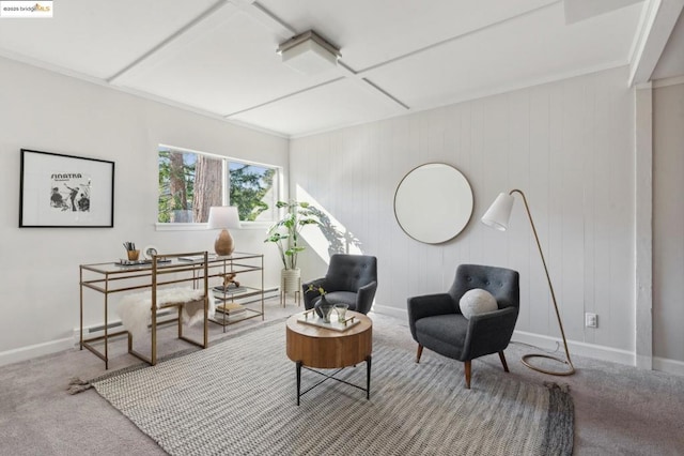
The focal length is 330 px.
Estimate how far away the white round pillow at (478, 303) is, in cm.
255.9
